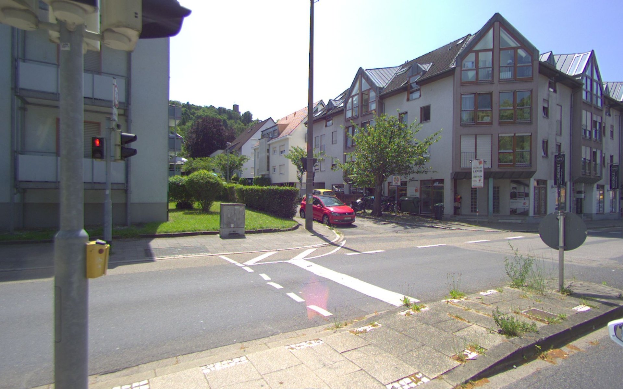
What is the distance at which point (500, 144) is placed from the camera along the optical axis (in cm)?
2344

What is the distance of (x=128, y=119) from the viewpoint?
1218 centimetres

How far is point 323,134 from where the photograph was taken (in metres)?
36.9

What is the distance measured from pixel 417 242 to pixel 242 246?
6.01 metres

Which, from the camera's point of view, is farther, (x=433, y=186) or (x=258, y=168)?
(x=258, y=168)

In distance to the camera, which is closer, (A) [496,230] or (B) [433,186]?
(A) [496,230]

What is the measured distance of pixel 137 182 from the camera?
12606 millimetres

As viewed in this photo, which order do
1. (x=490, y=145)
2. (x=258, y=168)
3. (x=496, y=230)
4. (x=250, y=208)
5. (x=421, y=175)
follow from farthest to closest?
(x=258, y=168) → (x=421, y=175) → (x=490, y=145) → (x=250, y=208) → (x=496, y=230)

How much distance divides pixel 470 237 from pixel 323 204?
284 inches

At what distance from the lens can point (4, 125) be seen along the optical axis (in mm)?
10551

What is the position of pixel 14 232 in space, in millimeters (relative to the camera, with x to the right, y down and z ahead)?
(-8672, 997, 9258)

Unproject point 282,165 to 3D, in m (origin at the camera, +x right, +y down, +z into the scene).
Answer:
(-4.57, -4.39, 46.57)

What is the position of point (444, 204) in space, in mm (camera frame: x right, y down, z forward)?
(9650, 501, 23555)

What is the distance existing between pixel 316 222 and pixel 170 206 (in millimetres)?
8868

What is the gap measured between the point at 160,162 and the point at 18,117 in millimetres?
4483

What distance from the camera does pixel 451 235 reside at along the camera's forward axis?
1386cm

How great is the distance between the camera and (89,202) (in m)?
11.8

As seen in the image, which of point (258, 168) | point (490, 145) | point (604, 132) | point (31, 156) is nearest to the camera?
point (31, 156)

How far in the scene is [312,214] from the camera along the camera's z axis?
695 inches

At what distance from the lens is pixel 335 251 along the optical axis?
915 centimetres

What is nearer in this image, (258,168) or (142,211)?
(142,211)

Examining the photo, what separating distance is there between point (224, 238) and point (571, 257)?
10.2m

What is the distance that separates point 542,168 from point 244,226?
886 inches
